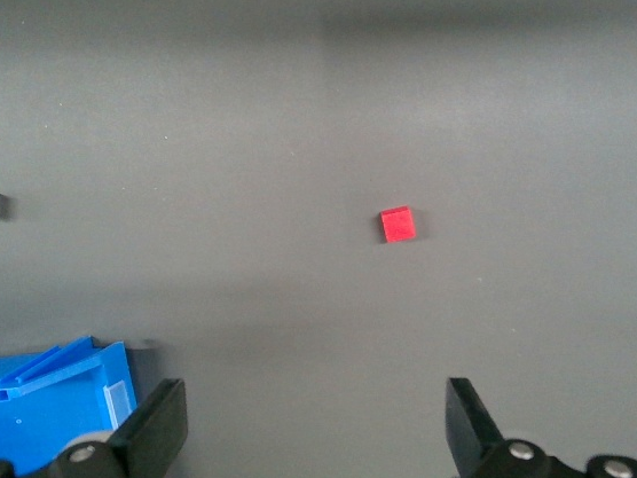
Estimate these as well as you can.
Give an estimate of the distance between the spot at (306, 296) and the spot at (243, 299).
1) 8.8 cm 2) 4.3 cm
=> 1) 8.8 cm
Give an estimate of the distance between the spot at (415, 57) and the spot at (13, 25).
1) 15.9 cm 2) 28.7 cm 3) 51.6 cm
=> 3) 51.6 cm
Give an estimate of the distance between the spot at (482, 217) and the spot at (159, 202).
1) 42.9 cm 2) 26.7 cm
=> 1) 42.9 cm
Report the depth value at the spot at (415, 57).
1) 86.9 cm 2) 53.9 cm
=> 2) 53.9 cm
